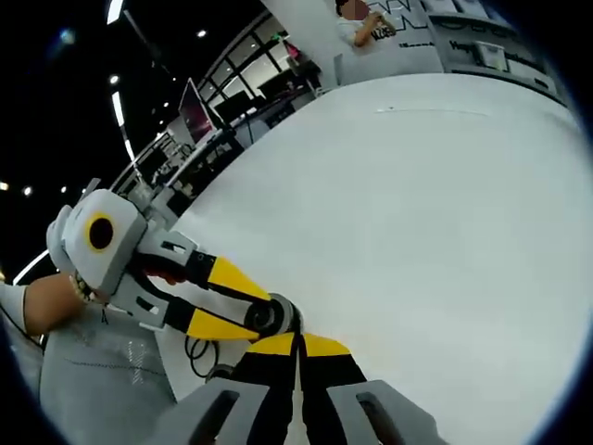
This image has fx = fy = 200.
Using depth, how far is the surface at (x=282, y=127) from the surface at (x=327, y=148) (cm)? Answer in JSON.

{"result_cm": 37.3}

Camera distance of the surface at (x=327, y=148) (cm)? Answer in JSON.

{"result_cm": 30.2}

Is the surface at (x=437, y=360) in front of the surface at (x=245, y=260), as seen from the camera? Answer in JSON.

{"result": true}

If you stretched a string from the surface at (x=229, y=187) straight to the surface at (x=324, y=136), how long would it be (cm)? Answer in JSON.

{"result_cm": 23.9}

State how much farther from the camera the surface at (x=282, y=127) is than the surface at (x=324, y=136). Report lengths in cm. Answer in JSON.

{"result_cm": 23.9}

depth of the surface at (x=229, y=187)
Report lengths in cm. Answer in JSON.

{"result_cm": 42.3}

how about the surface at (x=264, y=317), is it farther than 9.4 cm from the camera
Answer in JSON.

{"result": true}

